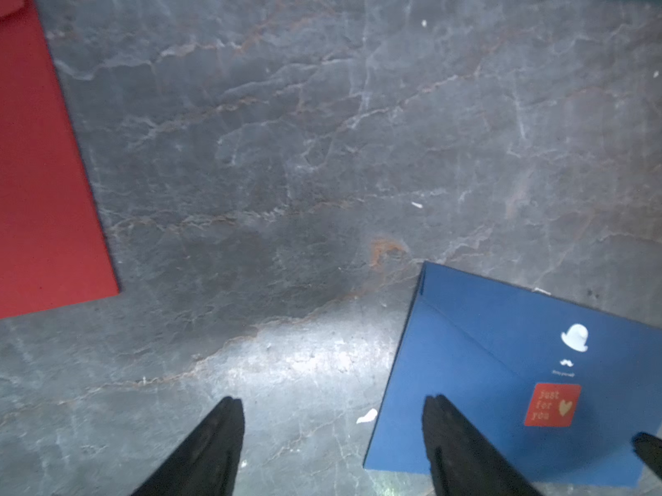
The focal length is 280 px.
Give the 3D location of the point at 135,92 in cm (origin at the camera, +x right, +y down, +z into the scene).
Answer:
(-7.1, -5.3, 10.2)

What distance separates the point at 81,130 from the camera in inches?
3.97

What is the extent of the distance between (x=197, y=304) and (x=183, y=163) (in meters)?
0.055

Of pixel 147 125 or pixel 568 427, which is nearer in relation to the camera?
pixel 147 125

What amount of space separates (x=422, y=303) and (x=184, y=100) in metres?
0.134

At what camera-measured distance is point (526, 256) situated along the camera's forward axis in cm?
15.0

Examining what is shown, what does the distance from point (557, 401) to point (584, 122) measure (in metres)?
0.155

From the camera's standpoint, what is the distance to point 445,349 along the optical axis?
0.149m

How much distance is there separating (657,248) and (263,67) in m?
0.244

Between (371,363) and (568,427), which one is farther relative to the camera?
(568,427)

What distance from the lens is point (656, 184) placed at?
0.527 ft

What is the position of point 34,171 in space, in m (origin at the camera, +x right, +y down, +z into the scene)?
(-0.106, -0.025, 0.099)

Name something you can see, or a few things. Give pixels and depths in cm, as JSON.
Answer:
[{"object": "navy envelope", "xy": [496, 343], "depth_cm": 15.5}]

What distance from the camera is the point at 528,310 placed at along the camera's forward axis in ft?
0.512

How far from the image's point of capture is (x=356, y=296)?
0.133 metres

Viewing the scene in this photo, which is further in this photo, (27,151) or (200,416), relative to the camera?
(200,416)

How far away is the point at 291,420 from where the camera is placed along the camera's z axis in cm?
13.7

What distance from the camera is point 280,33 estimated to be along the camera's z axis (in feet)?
0.358
